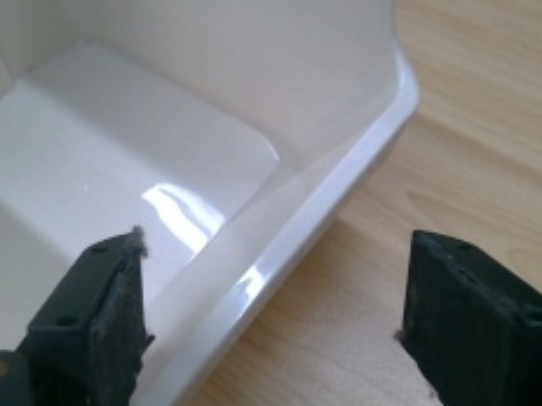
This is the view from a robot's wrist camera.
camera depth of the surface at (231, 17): 7.3 in
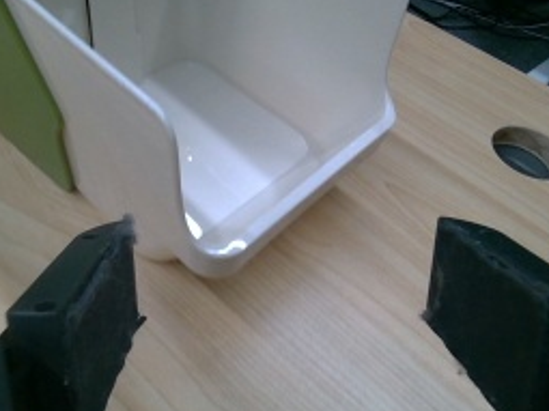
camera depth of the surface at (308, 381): 8.1 in
